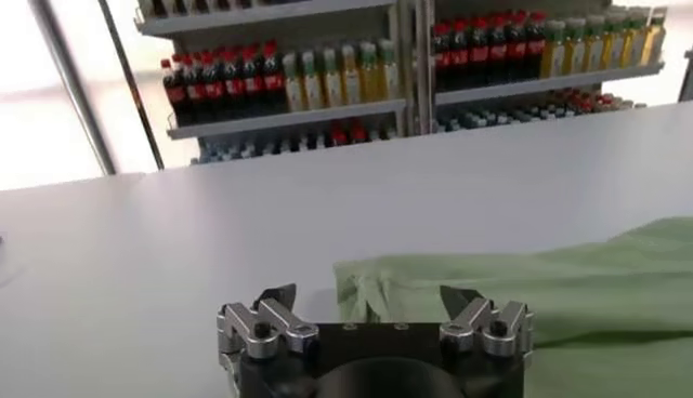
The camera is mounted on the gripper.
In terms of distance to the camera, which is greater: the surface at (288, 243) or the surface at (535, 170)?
The surface at (535, 170)

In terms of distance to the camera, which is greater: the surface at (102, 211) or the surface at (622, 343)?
The surface at (102, 211)

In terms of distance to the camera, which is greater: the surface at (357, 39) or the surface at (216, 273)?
The surface at (357, 39)

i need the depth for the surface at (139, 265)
Approx. 15.2 inches

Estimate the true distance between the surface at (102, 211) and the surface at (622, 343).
Approx. 24.5 inches

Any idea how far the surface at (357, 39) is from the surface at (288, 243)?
Approx. 54.2 inches

